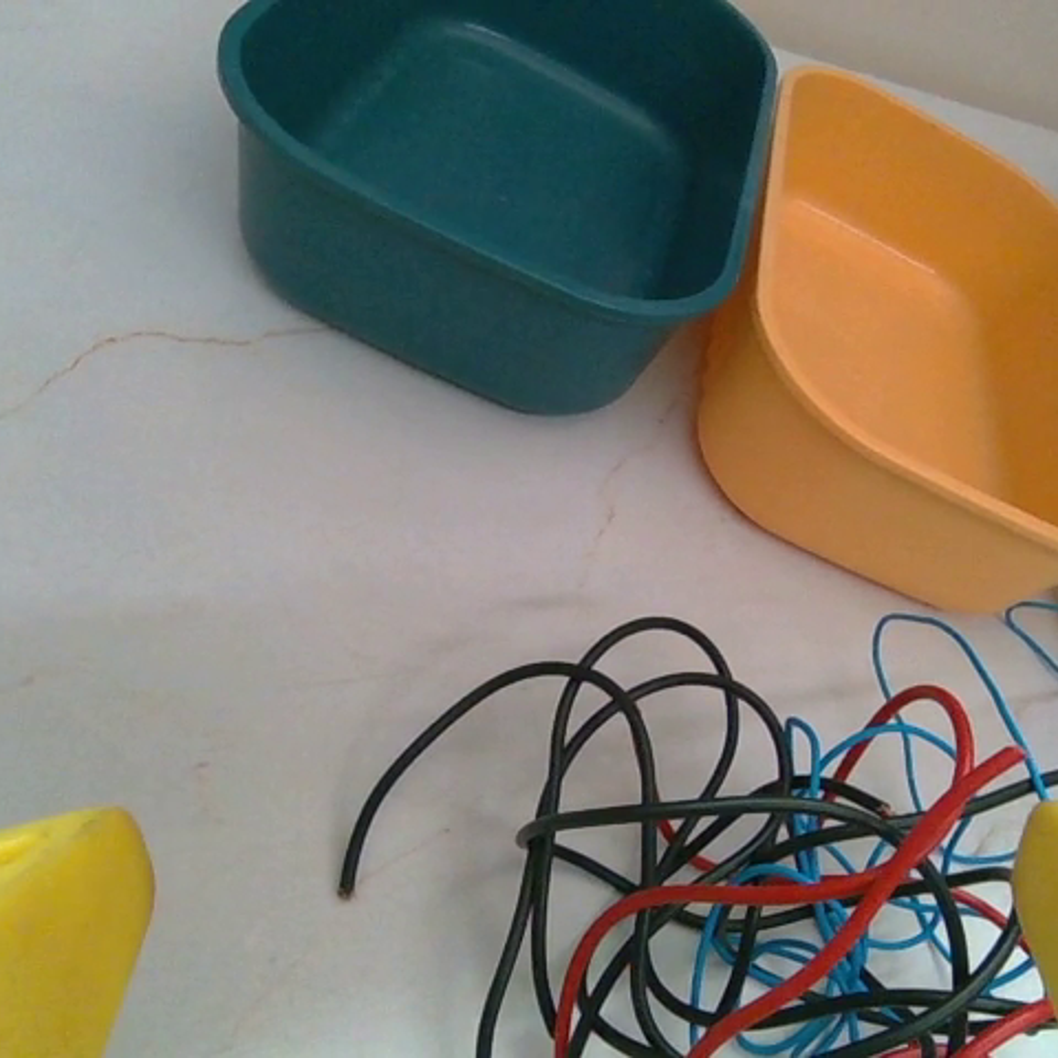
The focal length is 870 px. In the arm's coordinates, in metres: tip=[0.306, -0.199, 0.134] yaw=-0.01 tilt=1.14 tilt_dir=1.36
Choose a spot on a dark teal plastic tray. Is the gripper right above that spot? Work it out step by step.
Dark teal plastic tray: pixel (503, 188)
Spot straight below the gripper: (356, 1008)
Gap right in the image ≈ 0.014 m
Gap up in the image ≈ 0.294 m
Image right, in the arm's axes = (cos(yaw), sin(yaw)) = (cos(-0.01), sin(-0.01)) = (1.000, -0.010)
Image up, in the arm's axes = (-sin(yaw), cos(yaw)) = (0.010, 1.000)
Move = gap right · image right + gap up · image up = 0.014 · (1.000, -0.010) + 0.294 · (0.010, 1.000) = (0.017, 0.294) m
New position = tip + move = (0.306, -0.199) + (0.017, 0.294) = (0.323, 0.095) m
Length of the move = √(0.017² + 0.294²) = 0.294 m
Lined up (within 0.02 m)? 0.294 ≥ 0.02, so no
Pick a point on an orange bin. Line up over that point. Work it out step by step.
Orange bin: pixel (924, 413)
Spot straight below the gripper: (356, 1008)
Gap right in the image ≈ 0.212 m
Gap up in the image ≈ 0.240 m
Image right, in the arm's axes = (cos(yaw), sin(yaw)) = (cos(-0.01), sin(-0.01)) = (1.000, -0.010)
Image up, in the arm's axes = (-sin(yaw), cos(yaw)) = (0.010, 1.000)
Move = gap right · image right + gap up · image up = 0.212 · (1.000, -0.010) + 0.240 · (0.010, 1.000) = (0.214, 0.238) m
New position = tip + move = (0.306, -0.199) + (0.214, 0.238) = (0.520, 0.039) m
Length of the move = √(0.214² + 0.238²) = 0.320 m
Lined up already (within 0.02 m)? 0.320 ≥ 0.02, so no
